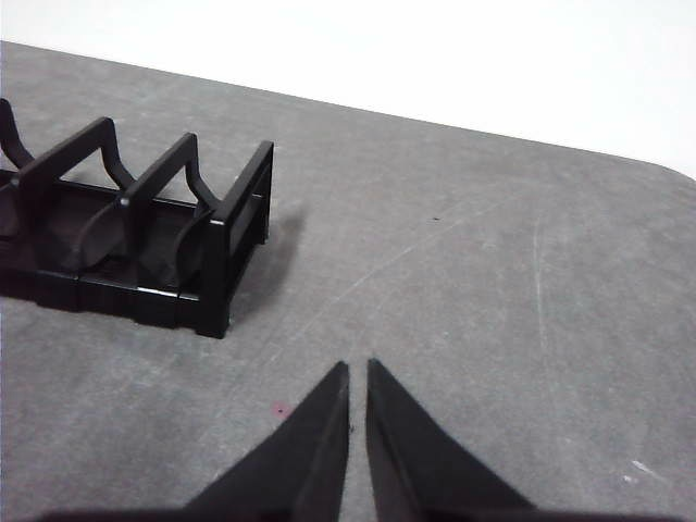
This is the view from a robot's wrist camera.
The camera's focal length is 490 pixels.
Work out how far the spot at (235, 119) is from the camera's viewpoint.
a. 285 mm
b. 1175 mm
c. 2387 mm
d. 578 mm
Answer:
d
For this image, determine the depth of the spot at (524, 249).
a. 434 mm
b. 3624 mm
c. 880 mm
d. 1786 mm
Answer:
a
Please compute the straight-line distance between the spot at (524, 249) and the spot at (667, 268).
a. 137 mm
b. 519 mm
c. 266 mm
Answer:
a
